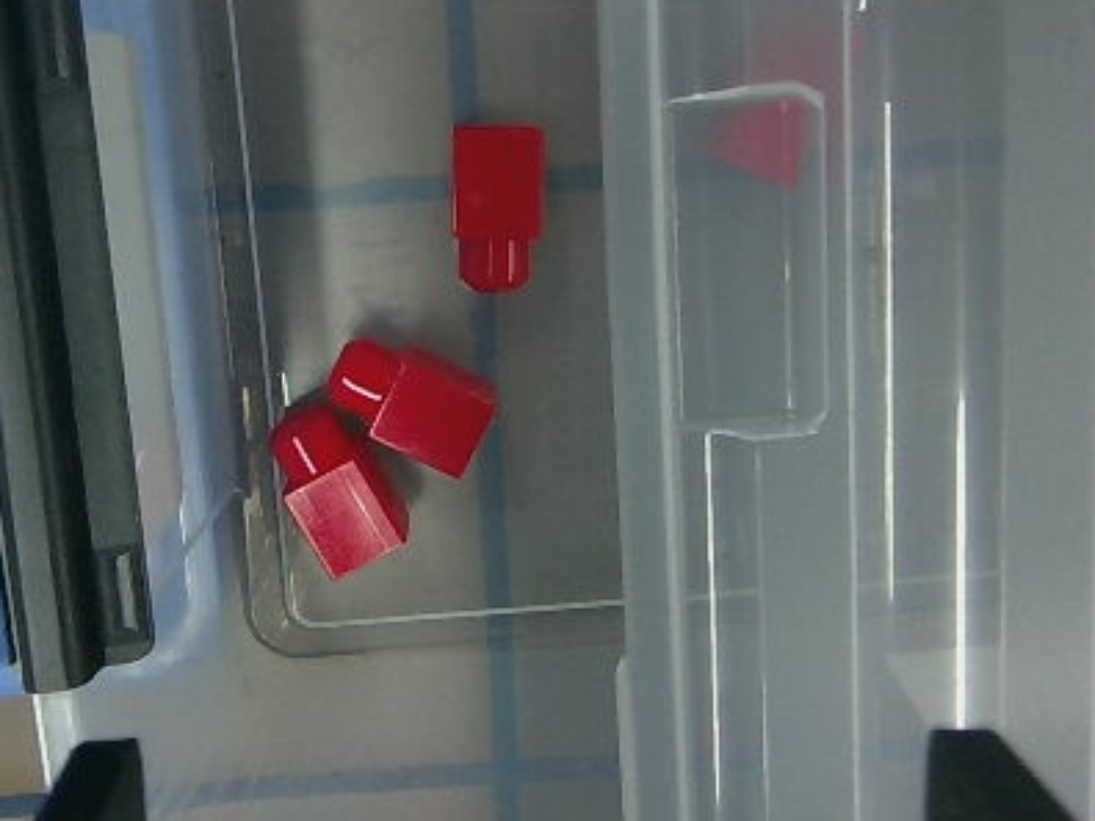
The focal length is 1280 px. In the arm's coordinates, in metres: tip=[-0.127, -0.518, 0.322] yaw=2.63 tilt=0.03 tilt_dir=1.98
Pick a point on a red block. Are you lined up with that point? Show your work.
Red block: pixel (344, 501)
Going straight down, the gripper lands at: (449, 346)
Offset right in the image ≈ -0.038 m
Offset up in the image ≈ -0.048 m
Image right, in the arm's axes = (cos(yaw), sin(yaw)) = (cos(2.63), sin(2.63)) = (-0.872, 0.490)
Image up, in the arm's axes = (-sin(yaw), cos(yaw)) = (-0.490, -0.872)
Move = offset right × image right + offset up × image up = -0.038 × (-0.872, 0.490) + (-0.048) × (-0.490, -0.872) = (0.057, 0.023) m
Target = tip + move = (-0.127, -0.518) + (0.057, 0.023) = (-0.070, -0.495) m
Length of the move = √(0.057² + 0.023²) = 0.061 m
Lined up (within 0.02 m)? 0.061 ≥ 0.02, so no
